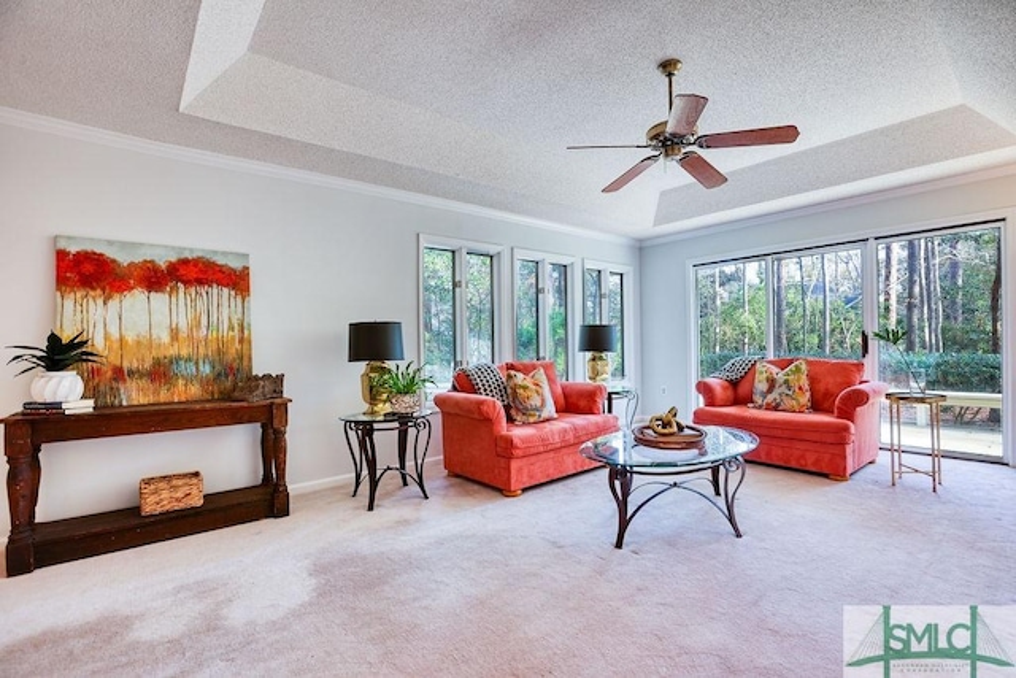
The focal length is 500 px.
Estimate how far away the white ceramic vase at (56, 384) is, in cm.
272.3
